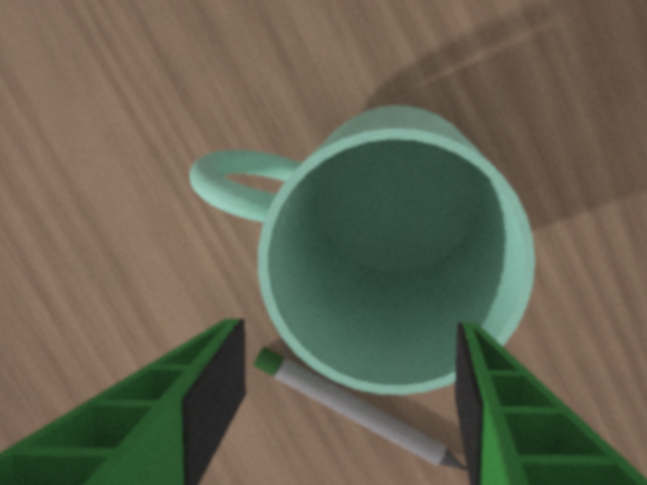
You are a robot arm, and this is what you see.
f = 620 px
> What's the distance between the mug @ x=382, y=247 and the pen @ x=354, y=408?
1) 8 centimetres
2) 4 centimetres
1) 8 centimetres
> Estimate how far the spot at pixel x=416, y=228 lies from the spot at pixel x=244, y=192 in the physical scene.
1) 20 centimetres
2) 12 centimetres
2) 12 centimetres
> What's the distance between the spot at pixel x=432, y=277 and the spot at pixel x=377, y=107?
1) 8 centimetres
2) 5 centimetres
1) 8 centimetres
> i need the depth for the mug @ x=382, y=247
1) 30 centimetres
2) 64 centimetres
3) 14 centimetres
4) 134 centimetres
1) 30 centimetres
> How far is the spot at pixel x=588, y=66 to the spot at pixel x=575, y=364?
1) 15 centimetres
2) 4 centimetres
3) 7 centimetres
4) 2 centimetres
1) 15 centimetres
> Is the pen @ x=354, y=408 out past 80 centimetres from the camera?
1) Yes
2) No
2) No
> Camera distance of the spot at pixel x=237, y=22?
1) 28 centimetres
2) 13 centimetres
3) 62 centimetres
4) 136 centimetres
1) 28 centimetres
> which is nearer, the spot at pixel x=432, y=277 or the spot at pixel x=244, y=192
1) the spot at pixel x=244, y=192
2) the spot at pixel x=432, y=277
1) the spot at pixel x=244, y=192
